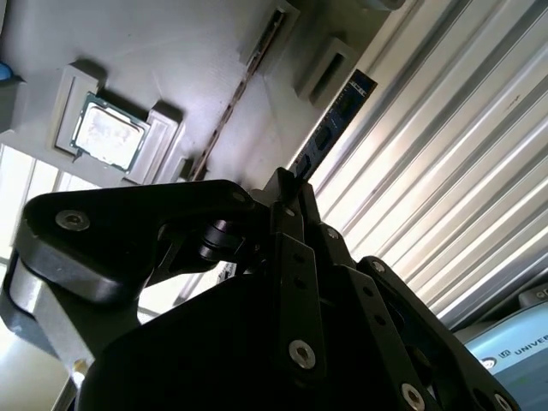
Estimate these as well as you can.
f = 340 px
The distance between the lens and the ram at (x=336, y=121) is 13.9 cm.
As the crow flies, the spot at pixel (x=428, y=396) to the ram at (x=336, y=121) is 10.3 cm.
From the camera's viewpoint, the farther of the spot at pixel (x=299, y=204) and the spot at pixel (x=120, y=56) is the spot at pixel (x=120, y=56).
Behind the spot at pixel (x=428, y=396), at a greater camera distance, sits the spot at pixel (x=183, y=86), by 13.2 cm.
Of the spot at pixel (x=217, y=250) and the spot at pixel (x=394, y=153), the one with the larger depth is the spot at pixel (x=394, y=153).
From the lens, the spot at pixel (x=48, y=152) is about 21.3 cm away.
